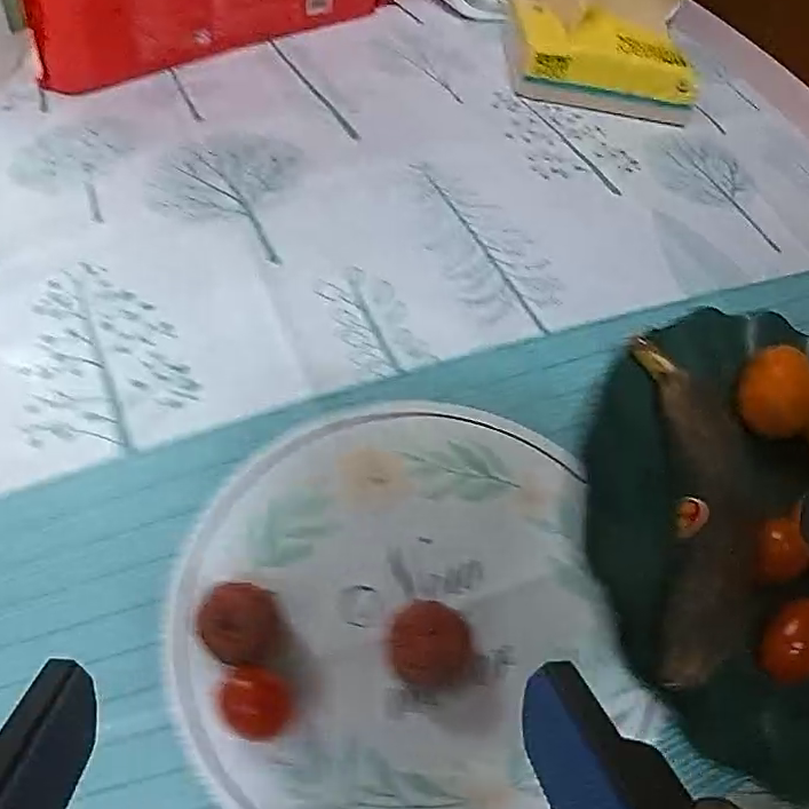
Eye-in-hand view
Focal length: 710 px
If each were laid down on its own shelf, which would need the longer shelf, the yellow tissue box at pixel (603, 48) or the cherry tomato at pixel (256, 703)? The yellow tissue box
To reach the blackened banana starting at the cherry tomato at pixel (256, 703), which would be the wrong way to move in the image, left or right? Left
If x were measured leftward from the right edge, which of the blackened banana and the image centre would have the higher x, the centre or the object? The centre
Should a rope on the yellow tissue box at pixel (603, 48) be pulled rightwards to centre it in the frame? No
